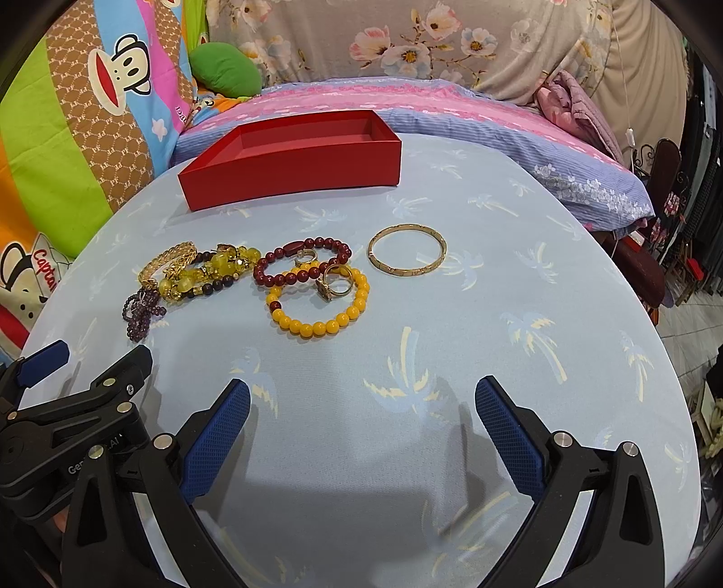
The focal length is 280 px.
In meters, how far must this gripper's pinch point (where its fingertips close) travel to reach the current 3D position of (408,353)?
0.03

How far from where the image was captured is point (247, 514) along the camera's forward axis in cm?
9.1

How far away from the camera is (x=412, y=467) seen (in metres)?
0.11

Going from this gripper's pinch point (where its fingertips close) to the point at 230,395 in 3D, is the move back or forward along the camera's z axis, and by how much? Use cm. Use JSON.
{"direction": "back", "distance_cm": 3.5}

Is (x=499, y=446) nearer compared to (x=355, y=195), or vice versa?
(x=499, y=446)

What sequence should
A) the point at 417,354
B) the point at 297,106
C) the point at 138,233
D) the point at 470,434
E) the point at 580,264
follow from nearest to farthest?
the point at 470,434 < the point at 417,354 < the point at 580,264 < the point at 138,233 < the point at 297,106

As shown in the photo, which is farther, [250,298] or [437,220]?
[437,220]

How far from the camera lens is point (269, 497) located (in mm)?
98

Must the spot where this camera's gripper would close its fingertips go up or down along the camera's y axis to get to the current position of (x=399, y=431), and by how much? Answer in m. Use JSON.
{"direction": "down", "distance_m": 0.022}

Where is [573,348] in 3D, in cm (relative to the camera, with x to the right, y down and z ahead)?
(13.7, 2.9, 14.3)

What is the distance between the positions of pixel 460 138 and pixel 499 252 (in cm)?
39.9

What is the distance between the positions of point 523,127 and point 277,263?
2.336 ft

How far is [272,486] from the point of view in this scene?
0.334 ft

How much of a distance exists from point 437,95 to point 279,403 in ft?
3.50

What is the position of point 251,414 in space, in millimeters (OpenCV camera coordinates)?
(-56, 55, 125)

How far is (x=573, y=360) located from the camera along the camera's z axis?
0.450 ft

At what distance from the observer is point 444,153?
0.37m

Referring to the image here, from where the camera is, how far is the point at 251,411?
12.6 cm

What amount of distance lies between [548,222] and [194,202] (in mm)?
387

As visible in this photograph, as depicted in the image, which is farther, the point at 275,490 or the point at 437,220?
the point at 437,220

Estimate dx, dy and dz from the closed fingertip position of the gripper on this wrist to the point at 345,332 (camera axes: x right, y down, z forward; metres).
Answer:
(-0.011, -0.021, 0.029)

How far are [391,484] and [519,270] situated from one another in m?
0.17

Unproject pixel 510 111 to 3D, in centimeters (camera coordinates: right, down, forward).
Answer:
(57.4, -74.9, 78.5)

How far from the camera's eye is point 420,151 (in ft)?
1.21

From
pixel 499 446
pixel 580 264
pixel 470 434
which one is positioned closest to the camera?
pixel 499 446

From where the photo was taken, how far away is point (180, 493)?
0.04 meters

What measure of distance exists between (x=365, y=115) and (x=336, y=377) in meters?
0.45
